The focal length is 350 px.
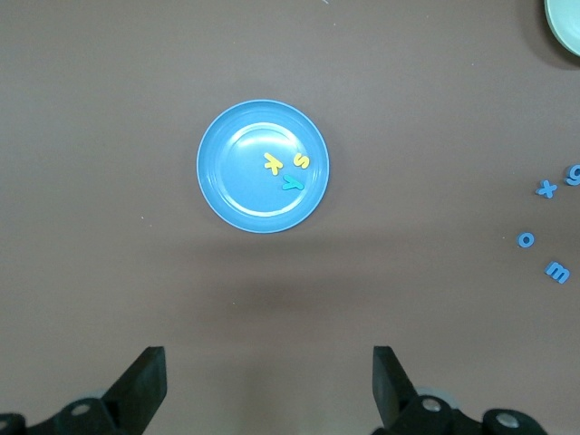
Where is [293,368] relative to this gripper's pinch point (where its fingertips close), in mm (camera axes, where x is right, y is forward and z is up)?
(11, 442, -192)

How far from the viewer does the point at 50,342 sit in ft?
1.95

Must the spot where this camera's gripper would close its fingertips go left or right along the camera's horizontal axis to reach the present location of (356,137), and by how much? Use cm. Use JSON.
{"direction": "right", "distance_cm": 10.9}

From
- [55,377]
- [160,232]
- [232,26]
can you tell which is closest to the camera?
[232,26]

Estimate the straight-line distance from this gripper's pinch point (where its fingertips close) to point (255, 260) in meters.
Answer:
0.41

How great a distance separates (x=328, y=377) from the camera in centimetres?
60.9

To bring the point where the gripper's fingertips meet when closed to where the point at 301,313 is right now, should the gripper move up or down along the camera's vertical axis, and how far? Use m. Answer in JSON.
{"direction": "down", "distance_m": 0.091}

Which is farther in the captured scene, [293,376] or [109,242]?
[293,376]

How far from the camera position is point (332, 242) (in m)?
0.57

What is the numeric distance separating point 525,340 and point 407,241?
0.28 metres

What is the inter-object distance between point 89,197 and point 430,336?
0.61 m

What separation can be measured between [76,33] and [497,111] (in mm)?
641

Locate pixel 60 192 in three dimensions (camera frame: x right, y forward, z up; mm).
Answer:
(-367, 550, 46)

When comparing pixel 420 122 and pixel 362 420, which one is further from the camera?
pixel 362 420

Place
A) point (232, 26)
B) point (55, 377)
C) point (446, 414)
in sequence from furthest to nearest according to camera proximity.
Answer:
1. point (55, 377)
2. point (232, 26)
3. point (446, 414)

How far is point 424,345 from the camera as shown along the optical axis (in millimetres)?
601

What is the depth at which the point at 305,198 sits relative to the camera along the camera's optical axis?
543mm

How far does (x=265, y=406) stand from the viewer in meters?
0.62

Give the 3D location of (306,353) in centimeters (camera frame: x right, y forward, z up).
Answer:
(2.4, 60.1, -22.7)

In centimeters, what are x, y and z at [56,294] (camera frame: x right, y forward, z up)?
(-39.3, 57.9, -12.1)

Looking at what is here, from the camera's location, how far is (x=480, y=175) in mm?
552

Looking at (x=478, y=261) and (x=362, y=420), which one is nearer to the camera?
(x=478, y=261)

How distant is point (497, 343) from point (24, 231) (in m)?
0.81

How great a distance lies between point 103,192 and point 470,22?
0.61 m

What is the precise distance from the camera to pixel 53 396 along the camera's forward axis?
0.61 m

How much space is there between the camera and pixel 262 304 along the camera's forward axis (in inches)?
23.04

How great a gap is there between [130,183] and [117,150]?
5.3cm
